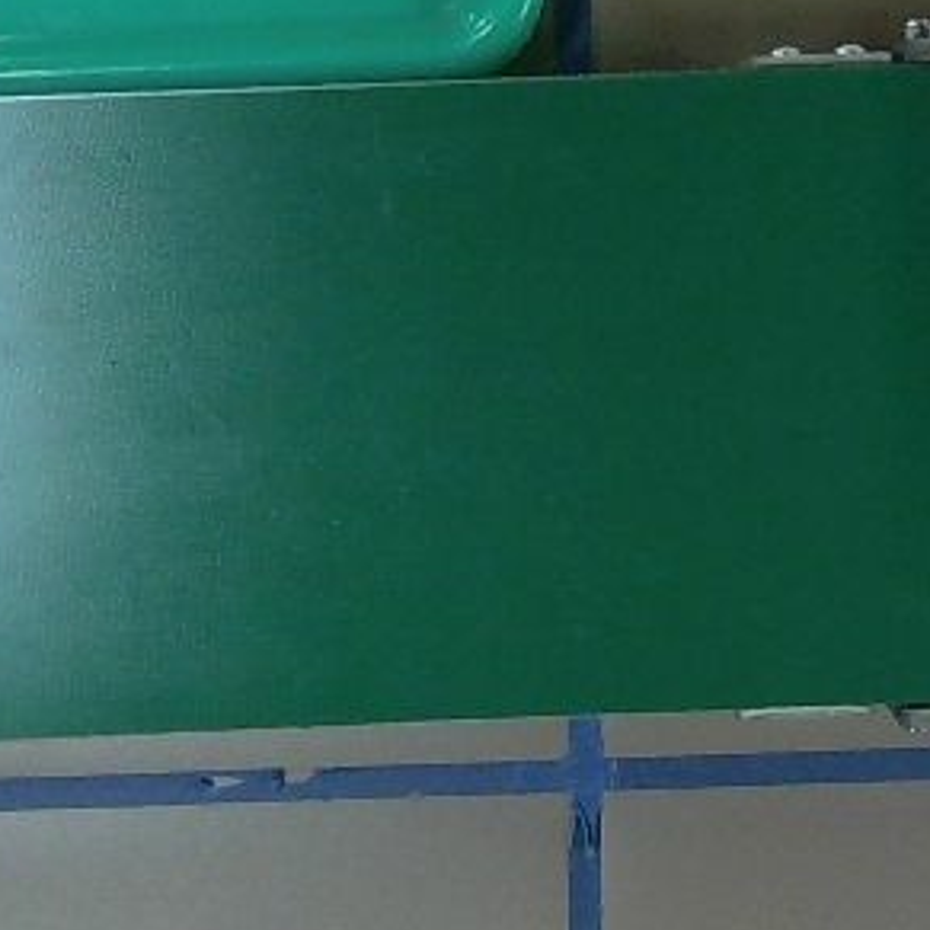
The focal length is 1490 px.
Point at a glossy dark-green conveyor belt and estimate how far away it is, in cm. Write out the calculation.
Location: (736, 388)
Edge pixels: (359, 88), (382, 717)
Apparent span = √((382 - 359)² + (717 - 88)²) = 629 px
Actual span ≈ 14.6 cm
Distance = focal length · actual span / apparent span = 1490 · 14.6 / 629 = 34.6 cm
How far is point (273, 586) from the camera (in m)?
0.350
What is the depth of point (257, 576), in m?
0.349
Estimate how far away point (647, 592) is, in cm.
35.1
